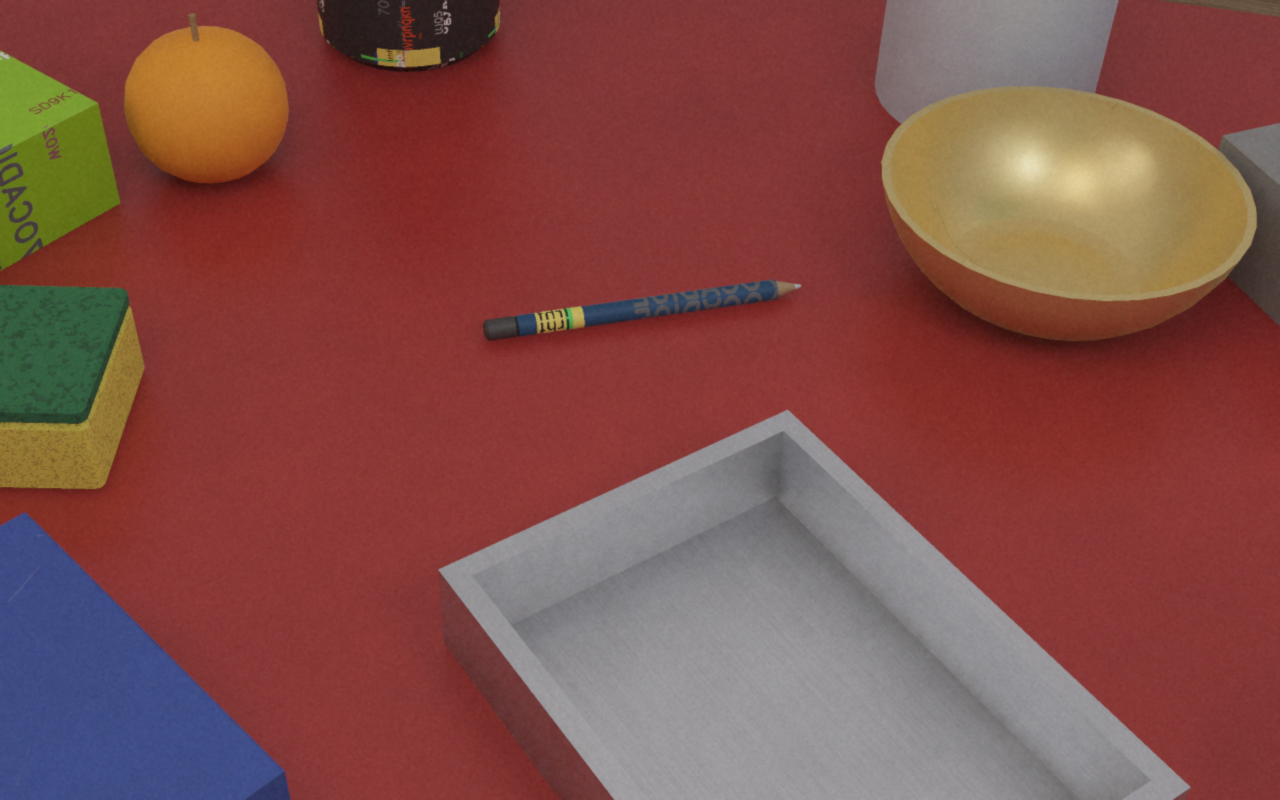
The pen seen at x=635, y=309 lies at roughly 572 mm from the camera.
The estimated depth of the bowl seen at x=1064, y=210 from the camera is 621 mm.
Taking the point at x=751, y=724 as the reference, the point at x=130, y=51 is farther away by 254 mm.
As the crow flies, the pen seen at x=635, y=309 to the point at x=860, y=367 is 81 mm.
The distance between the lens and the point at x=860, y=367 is 562 mm.
